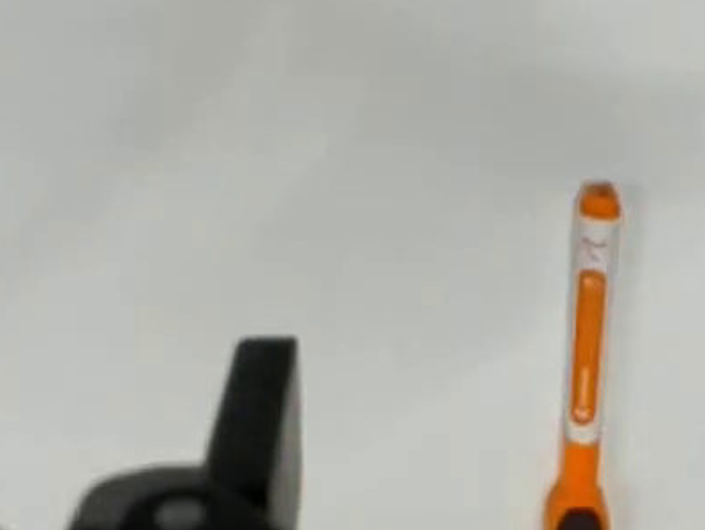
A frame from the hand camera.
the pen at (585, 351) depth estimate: 360 mm.
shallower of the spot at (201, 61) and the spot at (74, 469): The spot at (201, 61).
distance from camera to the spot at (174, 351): 368 mm.
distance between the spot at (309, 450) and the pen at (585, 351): 86 mm.
